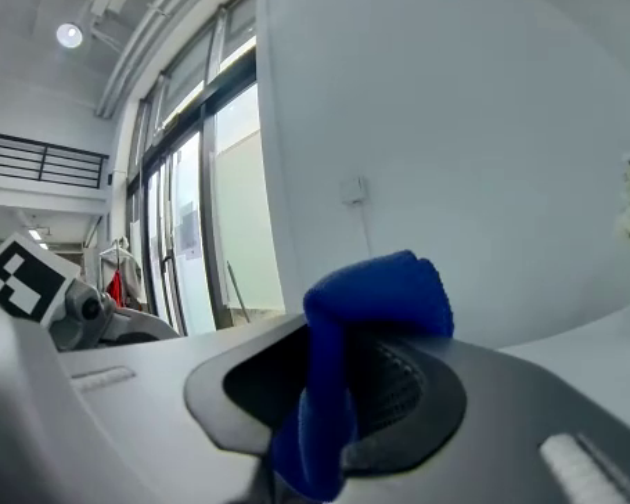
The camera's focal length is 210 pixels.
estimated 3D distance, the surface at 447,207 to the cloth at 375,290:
22.6in
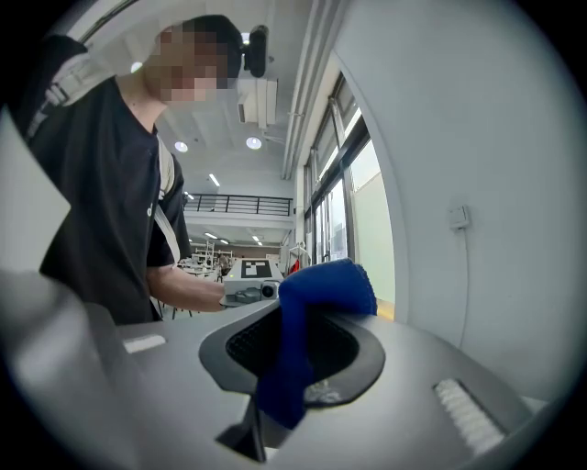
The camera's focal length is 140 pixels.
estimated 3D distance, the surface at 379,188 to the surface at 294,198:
154.3in
